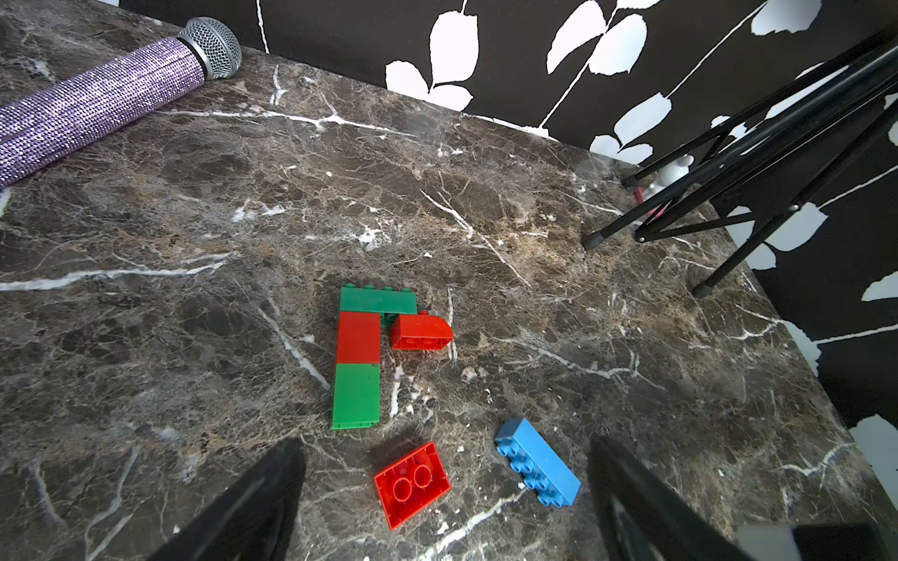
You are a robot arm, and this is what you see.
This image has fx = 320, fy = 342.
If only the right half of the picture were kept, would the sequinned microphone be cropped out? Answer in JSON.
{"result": "yes"}
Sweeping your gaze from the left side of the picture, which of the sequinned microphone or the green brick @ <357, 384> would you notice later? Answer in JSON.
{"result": "the green brick"}
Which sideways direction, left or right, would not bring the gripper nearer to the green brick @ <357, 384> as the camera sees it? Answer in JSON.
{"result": "right"}
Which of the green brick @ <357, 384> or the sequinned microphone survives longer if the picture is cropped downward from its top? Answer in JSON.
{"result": "the green brick"}
